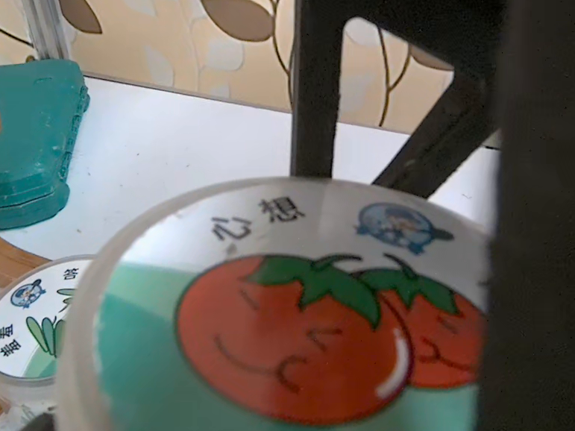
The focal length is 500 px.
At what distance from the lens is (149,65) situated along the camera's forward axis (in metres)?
0.78

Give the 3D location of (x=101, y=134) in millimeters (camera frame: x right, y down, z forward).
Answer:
(-213, -90, 583)

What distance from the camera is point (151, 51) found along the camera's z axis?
0.76 metres

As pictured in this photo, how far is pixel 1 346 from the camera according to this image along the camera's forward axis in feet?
0.89

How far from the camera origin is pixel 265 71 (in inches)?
27.66

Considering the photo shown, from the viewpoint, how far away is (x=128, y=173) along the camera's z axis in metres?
0.53

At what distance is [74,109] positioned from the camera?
1.827ft

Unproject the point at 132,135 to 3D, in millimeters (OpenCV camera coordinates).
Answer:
(-177, -89, 582)

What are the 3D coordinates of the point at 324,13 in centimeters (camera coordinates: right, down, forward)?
(0.8, -4.0, 10.1)

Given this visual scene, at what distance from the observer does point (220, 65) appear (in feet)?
2.39

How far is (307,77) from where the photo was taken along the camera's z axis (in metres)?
0.11

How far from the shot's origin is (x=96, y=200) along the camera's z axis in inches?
19.40
